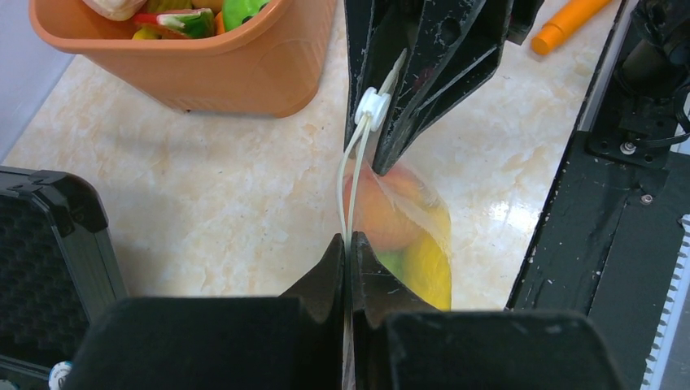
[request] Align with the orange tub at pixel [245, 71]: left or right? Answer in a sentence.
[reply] To bring the tool in line with the orange tub at pixel [245, 71], nudge it left.
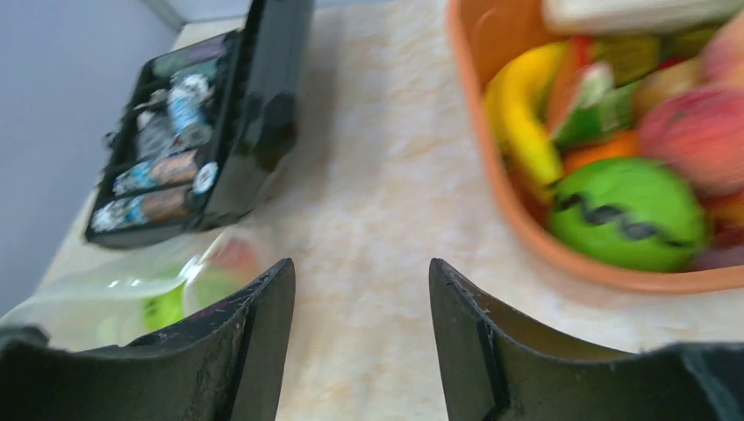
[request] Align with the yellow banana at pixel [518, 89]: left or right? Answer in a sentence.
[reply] To bring the tool in line with the yellow banana at pixel [518, 89], nudge it right.
